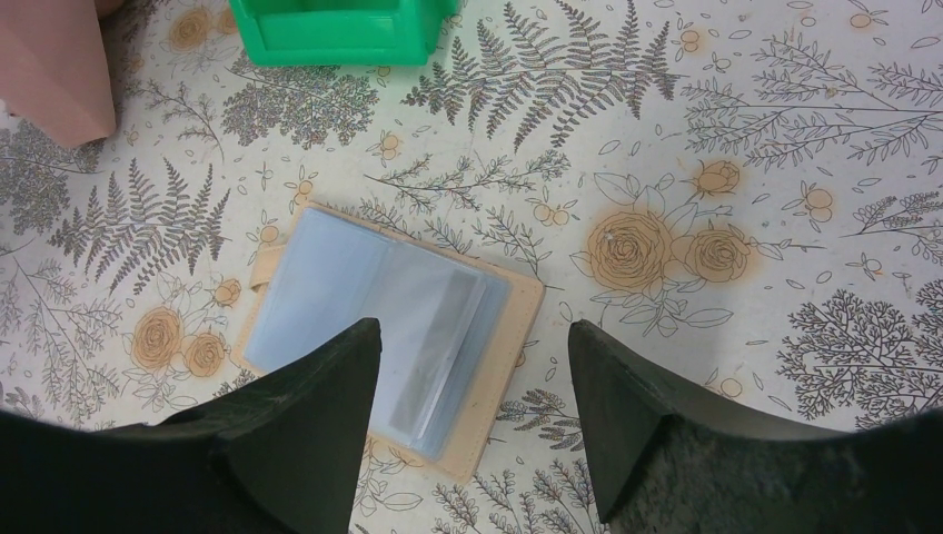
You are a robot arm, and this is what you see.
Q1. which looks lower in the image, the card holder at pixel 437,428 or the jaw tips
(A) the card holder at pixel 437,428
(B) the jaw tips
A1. A

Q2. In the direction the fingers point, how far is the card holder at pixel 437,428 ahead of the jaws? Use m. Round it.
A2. 0.01 m.

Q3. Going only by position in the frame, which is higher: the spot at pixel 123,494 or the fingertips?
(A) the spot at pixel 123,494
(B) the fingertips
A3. B

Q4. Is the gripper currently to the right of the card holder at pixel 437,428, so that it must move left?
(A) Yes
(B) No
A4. A

